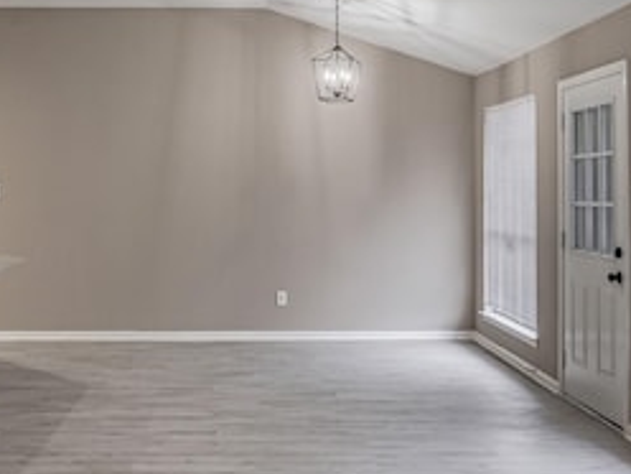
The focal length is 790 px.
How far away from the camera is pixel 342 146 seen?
700 cm

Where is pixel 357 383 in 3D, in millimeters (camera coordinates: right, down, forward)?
(270, 999, 5616)

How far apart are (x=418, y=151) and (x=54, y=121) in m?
3.21

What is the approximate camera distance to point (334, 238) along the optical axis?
703 centimetres

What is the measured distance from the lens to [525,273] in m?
6.25

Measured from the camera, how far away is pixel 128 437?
4.33 meters

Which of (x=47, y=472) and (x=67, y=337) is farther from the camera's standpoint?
(x=67, y=337)

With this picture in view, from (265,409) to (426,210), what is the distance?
283cm

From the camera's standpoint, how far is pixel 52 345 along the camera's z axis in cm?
666

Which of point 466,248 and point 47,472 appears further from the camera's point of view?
point 466,248

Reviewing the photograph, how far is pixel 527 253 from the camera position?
6190 mm

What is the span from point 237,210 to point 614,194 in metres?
3.28

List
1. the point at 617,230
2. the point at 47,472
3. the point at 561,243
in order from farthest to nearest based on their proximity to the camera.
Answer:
the point at 561,243
the point at 617,230
the point at 47,472

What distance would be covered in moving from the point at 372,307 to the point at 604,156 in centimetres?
282

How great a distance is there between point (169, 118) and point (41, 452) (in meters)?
3.50

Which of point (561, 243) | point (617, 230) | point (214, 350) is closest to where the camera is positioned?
point (617, 230)

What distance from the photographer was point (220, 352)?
6.46 metres

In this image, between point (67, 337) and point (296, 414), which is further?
point (67, 337)

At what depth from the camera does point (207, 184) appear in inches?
270

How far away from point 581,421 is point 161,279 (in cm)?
359

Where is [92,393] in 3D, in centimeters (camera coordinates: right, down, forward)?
(-148, 102, 520)

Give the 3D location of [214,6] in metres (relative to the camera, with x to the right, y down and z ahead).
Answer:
(-0.88, -2.00, 6.71)

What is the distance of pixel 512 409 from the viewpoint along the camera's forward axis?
5068 millimetres
